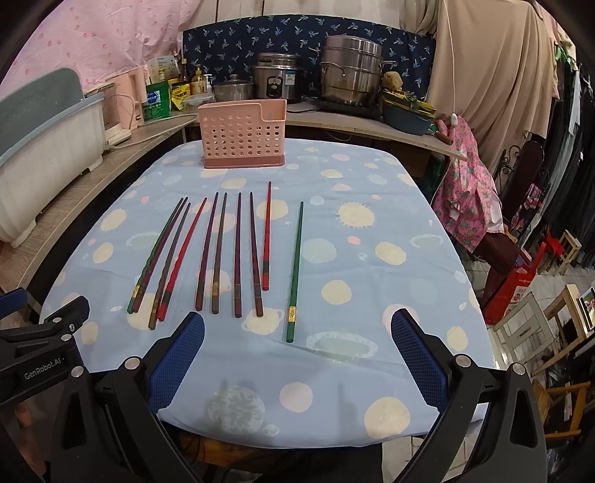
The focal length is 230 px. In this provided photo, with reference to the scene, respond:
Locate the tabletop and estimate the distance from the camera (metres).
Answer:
(372, 282), 0.278 metres

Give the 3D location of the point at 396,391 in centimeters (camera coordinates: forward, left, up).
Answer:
(18.2, -9.7, -14.0)

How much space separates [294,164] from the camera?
507 millimetres

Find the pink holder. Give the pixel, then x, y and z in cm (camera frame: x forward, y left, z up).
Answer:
(244, 134), at (43.5, 11.6, 24.4)

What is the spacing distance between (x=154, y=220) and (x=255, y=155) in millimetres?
255

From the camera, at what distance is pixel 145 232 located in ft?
1.056

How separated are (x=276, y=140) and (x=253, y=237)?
0.261 m

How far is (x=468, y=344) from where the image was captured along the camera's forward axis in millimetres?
212

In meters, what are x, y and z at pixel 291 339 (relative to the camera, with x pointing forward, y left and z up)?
(0.219, 0.008, -0.089)

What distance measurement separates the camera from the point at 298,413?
0.169 metres

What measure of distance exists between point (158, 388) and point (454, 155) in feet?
3.372

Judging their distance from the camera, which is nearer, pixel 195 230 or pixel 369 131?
pixel 195 230

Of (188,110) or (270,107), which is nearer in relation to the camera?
(270,107)

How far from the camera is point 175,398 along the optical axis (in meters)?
0.164

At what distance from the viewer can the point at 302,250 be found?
314mm

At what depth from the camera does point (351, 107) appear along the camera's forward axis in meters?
0.825

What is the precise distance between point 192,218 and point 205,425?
1.006 feet

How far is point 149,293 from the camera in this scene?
0.804ft

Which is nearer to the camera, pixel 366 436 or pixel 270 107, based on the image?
pixel 366 436
